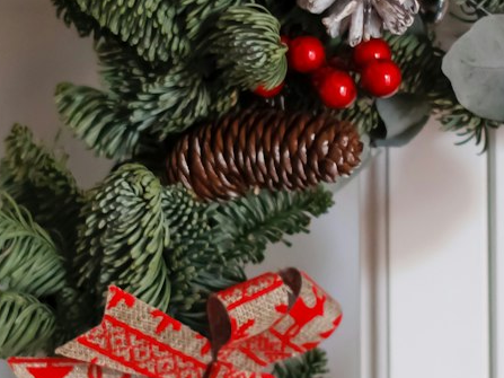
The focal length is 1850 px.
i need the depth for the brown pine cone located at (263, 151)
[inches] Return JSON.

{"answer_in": 33.2}

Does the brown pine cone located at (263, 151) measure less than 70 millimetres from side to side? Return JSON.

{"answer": true}

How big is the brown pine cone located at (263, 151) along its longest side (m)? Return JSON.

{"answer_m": 0.090}

